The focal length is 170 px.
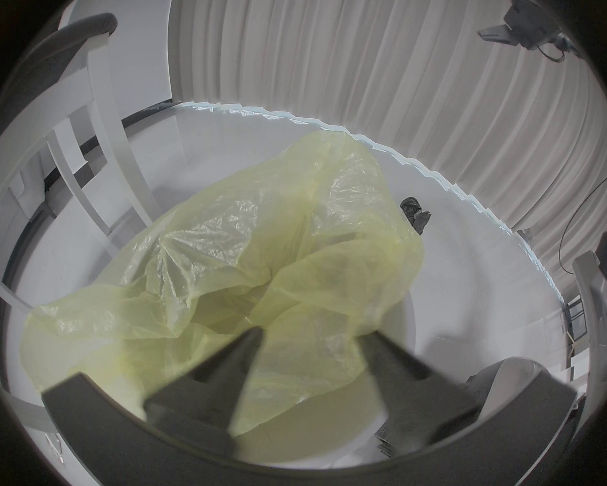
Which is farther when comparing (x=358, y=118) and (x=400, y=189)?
(x=358, y=118)

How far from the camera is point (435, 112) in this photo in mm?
663

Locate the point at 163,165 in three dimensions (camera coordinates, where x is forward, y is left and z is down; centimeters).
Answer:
(54.9, 60.6, -33.6)

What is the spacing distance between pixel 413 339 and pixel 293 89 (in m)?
1.45

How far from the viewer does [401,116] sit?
31.17 inches

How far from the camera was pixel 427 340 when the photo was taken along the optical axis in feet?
1.07

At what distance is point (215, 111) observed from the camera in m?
1.06

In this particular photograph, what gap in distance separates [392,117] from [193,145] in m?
1.15

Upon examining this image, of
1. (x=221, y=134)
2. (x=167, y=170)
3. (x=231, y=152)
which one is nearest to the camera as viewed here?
(x=167, y=170)

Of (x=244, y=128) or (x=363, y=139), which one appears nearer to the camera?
(x=244, y=128)

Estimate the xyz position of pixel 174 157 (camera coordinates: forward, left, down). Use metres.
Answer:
(0.587, 0.580, -0.382)

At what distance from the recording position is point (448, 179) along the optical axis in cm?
91.3

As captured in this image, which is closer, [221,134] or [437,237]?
[437,237]

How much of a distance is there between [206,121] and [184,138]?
31.0 cm

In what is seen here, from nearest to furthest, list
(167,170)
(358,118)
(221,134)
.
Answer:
1. (167,170)
2. (221,134)
3. (358,118)

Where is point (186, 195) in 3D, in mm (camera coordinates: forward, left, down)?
(468, 383, -156)

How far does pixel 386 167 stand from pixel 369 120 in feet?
1.28

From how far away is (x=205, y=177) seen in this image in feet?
1.74

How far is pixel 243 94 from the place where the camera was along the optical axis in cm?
98.9

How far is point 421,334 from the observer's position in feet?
1.09

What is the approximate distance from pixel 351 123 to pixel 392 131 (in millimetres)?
280

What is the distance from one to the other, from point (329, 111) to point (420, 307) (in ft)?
3.98

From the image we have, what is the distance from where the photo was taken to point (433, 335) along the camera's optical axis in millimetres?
335
